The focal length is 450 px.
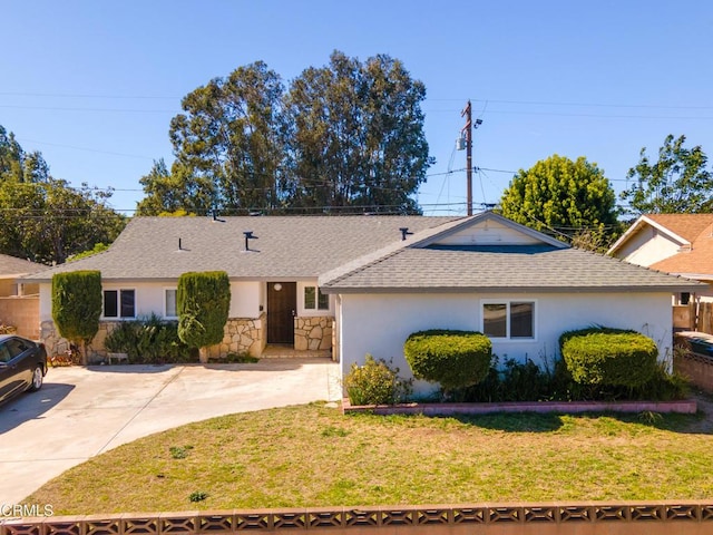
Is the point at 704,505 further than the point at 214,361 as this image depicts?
No

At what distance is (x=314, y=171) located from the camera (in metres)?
34.9

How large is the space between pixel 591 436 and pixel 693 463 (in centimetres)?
142

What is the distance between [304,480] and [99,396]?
662 centimetres

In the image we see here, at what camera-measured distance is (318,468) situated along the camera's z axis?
6.22 m

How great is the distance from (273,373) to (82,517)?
761 centimetres

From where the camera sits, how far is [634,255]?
77.6ft

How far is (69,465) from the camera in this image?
21.2 feet

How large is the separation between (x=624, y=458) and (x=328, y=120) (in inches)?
1274

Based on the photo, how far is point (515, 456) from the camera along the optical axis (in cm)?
663

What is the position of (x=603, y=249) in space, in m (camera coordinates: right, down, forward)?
(13.38, -1.00, 24.36)

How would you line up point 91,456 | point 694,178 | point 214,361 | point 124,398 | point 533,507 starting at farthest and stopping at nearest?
point 694,178 → point 214,361 → point 124,398 → point 91,456 → point 533,507

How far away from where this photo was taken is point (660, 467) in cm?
623

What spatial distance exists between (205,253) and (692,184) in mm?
34238

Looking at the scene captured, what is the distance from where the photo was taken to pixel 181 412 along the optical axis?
28.9 ft

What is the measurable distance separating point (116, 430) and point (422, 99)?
113ft

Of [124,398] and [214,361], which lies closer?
[124,398]

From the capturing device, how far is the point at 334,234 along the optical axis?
17.6 m

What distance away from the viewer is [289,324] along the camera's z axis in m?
15.8

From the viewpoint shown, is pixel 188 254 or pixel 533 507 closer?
pixel 533 507

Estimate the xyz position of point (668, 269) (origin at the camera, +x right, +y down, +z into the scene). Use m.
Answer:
(12.86, 0.07, 18.48)

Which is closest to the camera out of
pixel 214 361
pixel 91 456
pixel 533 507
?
pixel 533 507

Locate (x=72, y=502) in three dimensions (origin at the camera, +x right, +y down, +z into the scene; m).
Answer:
(-3.35, 2.77, 5.30)
